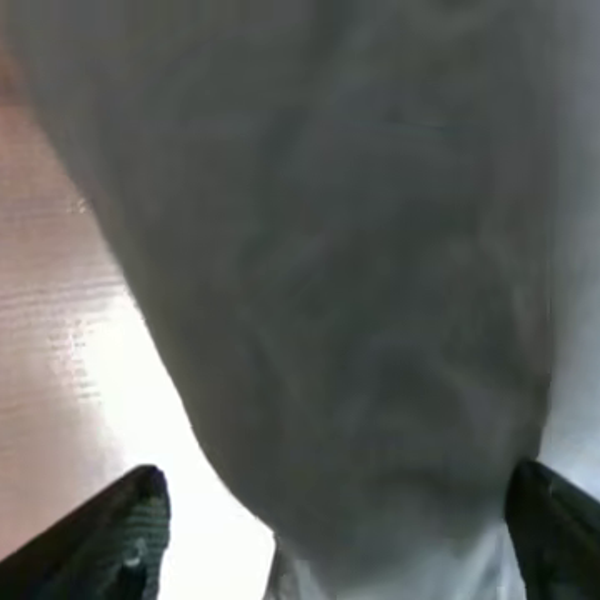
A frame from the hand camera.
- Compared with the jaws, is the grey cloth seen at x=464, y=209 on the left or the right?
- right
- find the forward offset of the grey cloth seen at x=464, y=209 from the fingertips along the gripper's axis
I need it in inches. No need to be exact. Spell it out.
- four inches
- In the picture from the camera on the wrist, what's the up/down difference between the grey cloth seen at x=464, y=209 and the gripper's direction line in inches? No need to be exact. Spell it out.
- up: one inch
